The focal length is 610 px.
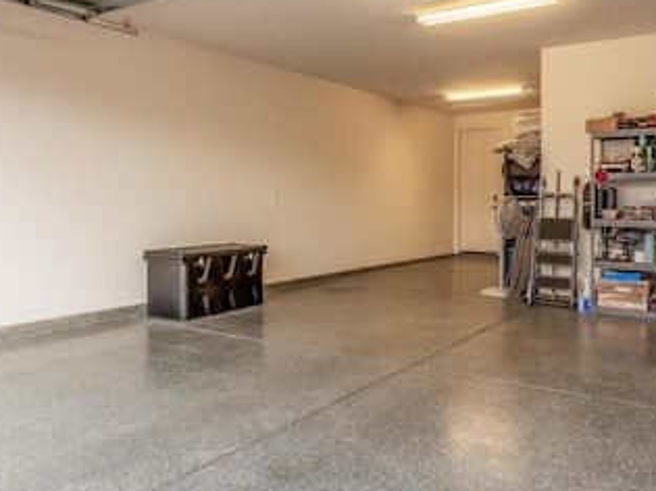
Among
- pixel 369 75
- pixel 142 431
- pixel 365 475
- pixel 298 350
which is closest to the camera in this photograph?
pixel 365 475

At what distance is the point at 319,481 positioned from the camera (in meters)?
2.70

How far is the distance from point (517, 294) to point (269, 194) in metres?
3.35

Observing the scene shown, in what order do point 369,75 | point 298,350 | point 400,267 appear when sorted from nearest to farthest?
1. point 298,350
2. point 369,75
3. point 400,267

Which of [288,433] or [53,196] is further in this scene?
[53,196]

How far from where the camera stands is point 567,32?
20.4 feet

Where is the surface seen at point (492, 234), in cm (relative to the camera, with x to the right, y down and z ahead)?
(322, -26, 1192)

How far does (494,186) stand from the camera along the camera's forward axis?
1179cm

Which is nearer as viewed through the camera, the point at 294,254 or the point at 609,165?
the point at 609,165

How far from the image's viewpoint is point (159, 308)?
6.31m

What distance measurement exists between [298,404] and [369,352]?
129 centimetres

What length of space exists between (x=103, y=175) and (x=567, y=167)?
5046 mm

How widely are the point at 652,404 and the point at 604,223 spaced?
3042mm

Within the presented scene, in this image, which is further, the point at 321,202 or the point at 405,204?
the point at 405,204

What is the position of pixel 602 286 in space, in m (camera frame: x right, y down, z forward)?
(2.86, 0.40, 6.38)

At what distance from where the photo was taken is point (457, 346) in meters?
5.02

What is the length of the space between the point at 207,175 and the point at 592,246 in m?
4.34

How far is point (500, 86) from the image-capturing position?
9108 millimetres

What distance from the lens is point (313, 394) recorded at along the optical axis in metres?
3.84

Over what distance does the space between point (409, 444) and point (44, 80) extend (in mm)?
4477

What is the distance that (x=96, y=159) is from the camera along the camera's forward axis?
5.88 metres

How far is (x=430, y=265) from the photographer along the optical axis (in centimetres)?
1067

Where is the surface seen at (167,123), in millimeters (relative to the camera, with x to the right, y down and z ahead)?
(-1741, -1339, 6563)
